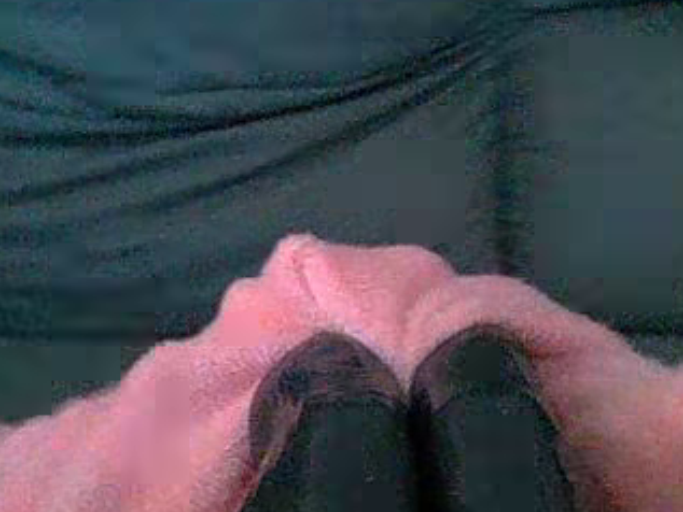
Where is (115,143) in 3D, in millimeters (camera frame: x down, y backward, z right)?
(-70, -538, -140)

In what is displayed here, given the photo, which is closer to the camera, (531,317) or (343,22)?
(531,317)

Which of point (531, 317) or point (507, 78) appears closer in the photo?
point (531, 317)

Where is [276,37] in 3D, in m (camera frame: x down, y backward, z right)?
(-0.133, -0.537, -0.040)

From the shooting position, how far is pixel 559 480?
0.217ft

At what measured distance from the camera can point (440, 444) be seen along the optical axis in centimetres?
7.2

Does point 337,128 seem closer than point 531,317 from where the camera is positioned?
No

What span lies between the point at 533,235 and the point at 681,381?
501mm

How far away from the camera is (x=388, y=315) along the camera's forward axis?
111 millimetres

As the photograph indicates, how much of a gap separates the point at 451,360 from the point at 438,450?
0.66 inches

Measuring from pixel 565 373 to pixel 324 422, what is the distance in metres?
0.035

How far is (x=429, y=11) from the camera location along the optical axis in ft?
1.824

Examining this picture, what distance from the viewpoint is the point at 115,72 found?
1.745 feet

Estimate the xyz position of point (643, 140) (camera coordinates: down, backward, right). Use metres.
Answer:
(-0.074, -0.567, 0.195)

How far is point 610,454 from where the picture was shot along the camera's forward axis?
8.4cm

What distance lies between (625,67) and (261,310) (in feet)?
1.675

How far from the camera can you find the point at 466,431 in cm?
7.2

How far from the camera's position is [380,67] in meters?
0.556

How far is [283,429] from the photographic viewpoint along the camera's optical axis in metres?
0.077

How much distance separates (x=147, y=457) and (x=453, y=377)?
0.043 meters
